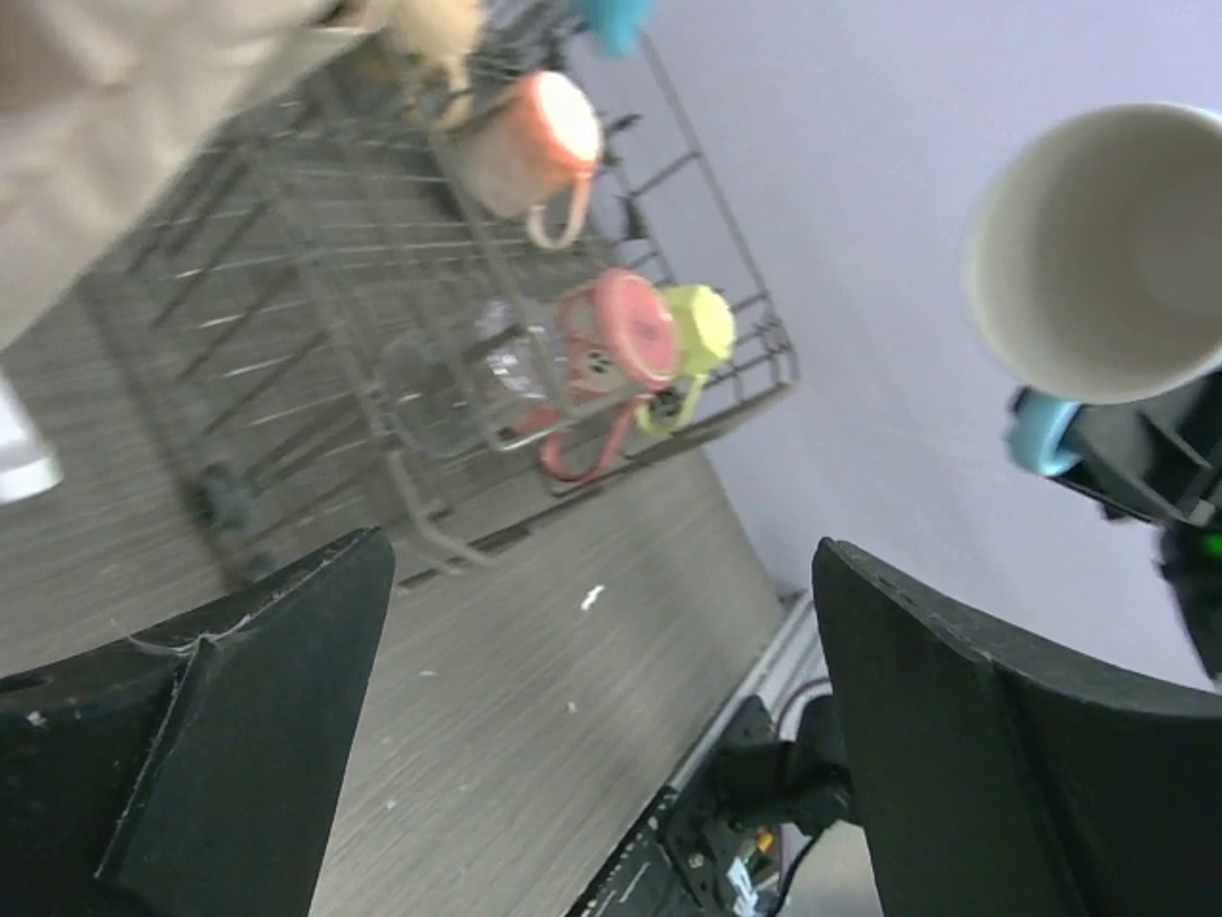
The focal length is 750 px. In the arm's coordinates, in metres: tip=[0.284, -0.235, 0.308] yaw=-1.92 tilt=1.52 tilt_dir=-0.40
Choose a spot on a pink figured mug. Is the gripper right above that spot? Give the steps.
Pink figured mug: at (621, 335)
Where the gripper would land: (101, 773)
Gap right in the picture ≈ 0.155 m
Gap up in the picture ≈ 0.264 m
Picture right, in the arm's axes = (cos(yaw), sin(yaw)) = (cos(-1.92), sin(-1.92)) = (-0.342, -0.940)
Picture up, in the arm's axes = (-sin(yaw), cos(yaw)) = (0.940, -0.342)
Move = gap right * picture right + gap up * picture up = 0.155 * (-0.342, -0.940) + 0.264 * (0.940, -0.342) = (0.195, -0.236) m
Target = tip + move = (0.284, -0.235) + (0.195, -0.236) = (0.479, -0.471) m
Distance to move = sqrt(0.195^2 + (-0.236)^2) = 0.306 m
Lined up (within 0.02 m)? 0.306 >= 0.02, so no
